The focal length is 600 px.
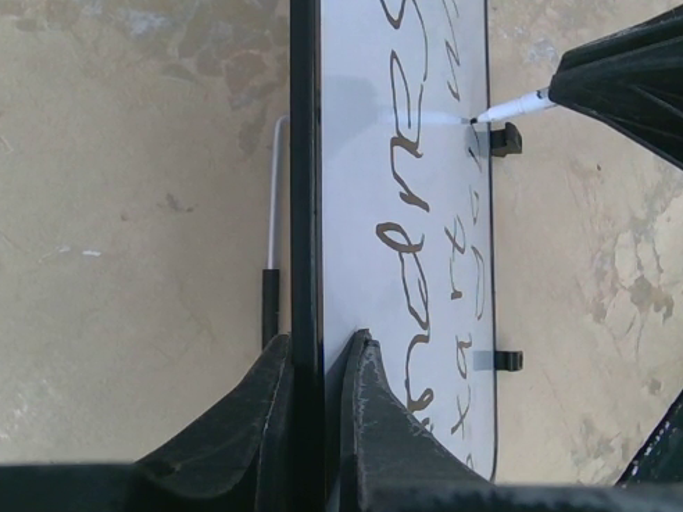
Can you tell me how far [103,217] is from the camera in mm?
339

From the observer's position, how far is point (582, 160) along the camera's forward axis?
1.491 feet

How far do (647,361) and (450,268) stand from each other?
297 mm

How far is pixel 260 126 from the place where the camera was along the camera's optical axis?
372 mm

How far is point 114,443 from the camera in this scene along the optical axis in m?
0.335

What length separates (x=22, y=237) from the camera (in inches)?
12.82

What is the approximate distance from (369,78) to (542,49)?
1.112 feet

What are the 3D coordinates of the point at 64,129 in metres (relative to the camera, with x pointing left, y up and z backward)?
(0.155, 0.071, -0.335)

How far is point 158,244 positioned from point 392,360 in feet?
0.713

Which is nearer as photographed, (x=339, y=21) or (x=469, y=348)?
(x=339, y=21)

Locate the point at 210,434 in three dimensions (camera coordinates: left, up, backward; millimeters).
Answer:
(19, -26, -87)

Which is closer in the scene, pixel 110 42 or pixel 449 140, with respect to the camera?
pixel 449 140

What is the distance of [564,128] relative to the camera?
451 millimetres

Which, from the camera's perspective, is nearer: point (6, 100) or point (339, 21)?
point (339, 21)

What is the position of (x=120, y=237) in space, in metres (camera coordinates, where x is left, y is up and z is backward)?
(0.126, 0.010, -0.341)

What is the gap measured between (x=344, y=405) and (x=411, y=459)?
2.4 cm

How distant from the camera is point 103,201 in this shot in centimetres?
34.0

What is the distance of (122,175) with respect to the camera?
0.344m

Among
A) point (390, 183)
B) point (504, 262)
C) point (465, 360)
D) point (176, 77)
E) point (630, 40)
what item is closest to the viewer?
point (390, 183)

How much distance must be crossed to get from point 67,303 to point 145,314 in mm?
41

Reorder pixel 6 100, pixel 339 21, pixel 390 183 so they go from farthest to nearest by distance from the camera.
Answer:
pixel 6 100
pixel 390 183
pixel 339 21

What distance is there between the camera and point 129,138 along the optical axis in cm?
34.6

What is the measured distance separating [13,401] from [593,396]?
1.275ft
